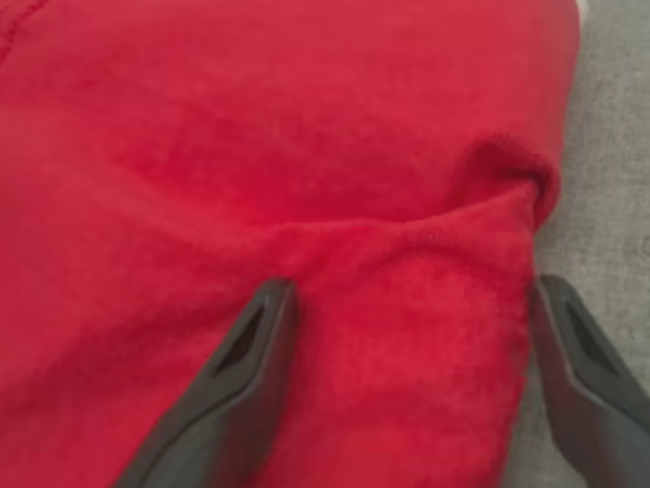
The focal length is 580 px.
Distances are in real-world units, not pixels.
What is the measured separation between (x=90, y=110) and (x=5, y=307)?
4.5 centimetres

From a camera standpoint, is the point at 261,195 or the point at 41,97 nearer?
the point at 261,195

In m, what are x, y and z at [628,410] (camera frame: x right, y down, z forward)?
(0.039, 0.022, 0.071)

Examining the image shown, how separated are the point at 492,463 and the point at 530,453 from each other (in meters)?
0.011

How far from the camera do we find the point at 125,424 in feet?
0.333

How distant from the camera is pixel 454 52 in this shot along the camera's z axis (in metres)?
0.111

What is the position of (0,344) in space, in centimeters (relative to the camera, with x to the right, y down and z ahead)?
(-5.6, 1.7, 10.9)

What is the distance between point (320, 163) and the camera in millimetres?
112

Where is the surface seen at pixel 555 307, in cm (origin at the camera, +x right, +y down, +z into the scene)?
(3.7, 1.0, 8.9)

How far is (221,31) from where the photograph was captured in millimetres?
127

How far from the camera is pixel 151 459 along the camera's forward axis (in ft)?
0.236

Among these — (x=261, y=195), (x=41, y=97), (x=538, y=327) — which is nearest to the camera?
(x=538, y=327)

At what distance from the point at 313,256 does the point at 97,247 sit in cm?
3.9

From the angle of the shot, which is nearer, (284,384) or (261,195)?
(284,384)

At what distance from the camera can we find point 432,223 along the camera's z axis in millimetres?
101

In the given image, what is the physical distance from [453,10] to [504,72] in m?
0.018

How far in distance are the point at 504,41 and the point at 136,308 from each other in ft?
0.278

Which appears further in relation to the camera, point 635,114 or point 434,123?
point 635,114

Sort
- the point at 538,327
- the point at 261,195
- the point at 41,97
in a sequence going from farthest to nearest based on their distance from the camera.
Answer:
the point at 41,97 → the point at 261,195 → the point at 538,327

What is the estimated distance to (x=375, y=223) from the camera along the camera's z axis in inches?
4.13

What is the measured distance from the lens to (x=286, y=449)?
0.094 m

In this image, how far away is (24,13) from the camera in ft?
0.487
